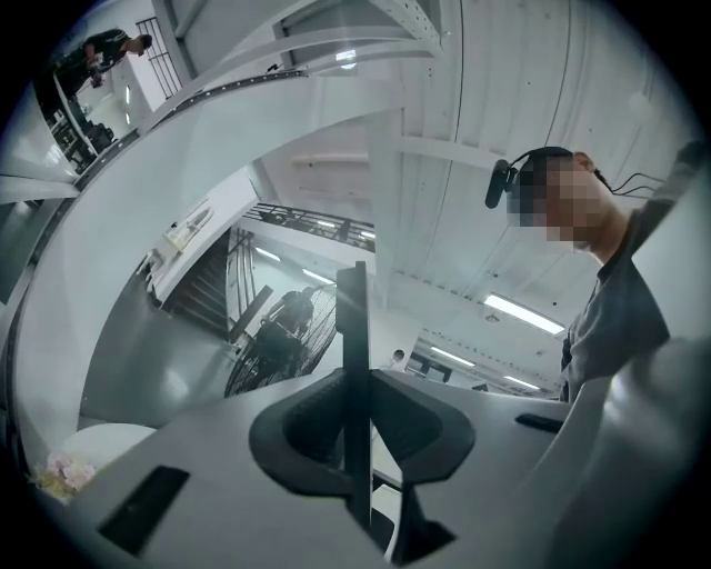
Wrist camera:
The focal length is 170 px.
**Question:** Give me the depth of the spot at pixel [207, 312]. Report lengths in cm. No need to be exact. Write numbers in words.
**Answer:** two hundred twenty-seven centimetres

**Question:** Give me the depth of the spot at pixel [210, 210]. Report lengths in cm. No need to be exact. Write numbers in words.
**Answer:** two hundred ten centimetres

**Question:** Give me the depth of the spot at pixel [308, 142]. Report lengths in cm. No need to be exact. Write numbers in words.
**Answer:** four hundred twenty-two centimetres

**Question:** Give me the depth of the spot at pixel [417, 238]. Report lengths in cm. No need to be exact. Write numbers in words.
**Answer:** two hundred six centimetres

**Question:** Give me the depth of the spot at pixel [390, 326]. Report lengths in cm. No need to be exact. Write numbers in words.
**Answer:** three hundred forty-four centimetres

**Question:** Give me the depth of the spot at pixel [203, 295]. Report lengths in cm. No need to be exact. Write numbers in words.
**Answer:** two hundred thirty-five centimetres

